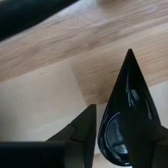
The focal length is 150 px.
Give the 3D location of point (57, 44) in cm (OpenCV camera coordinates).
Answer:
(-1.9, -2.9, 11.4)

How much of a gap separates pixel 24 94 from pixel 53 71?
0.096 feet

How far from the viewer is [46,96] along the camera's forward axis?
0.404 ft

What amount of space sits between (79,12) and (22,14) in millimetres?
40

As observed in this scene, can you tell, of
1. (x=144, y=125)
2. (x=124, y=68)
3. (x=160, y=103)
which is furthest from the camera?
(x=160, y=103)

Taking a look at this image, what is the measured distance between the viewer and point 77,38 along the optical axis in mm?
113

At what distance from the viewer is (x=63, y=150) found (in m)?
0.035

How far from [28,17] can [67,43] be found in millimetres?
32

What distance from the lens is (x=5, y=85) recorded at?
0.121 metres

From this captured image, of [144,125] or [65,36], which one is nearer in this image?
[144,125]

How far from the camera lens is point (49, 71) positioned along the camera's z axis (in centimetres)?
11.9

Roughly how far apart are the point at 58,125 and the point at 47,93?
2.9 centimetres

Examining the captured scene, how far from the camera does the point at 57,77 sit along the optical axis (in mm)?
119

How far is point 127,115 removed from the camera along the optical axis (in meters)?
0.087

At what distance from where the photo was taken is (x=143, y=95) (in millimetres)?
105

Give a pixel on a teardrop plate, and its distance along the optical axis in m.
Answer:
(129, 105), 0.104 m

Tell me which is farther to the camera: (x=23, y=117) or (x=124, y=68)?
(x=23, y=117)

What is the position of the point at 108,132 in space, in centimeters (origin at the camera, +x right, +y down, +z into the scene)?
(1.8, 3.5, 10.8)
